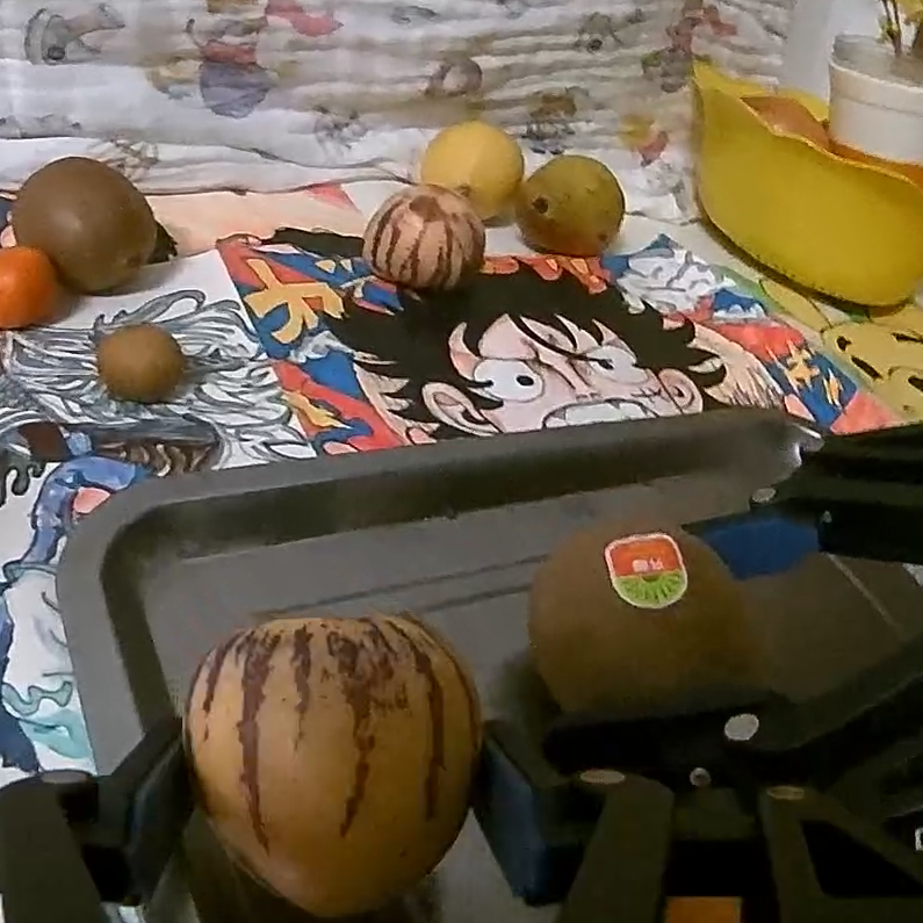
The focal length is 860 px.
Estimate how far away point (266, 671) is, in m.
0.132
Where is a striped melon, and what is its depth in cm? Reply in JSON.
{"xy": [334, 734], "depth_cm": 12.4}
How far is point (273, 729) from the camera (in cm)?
12.6
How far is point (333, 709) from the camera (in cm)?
12.6
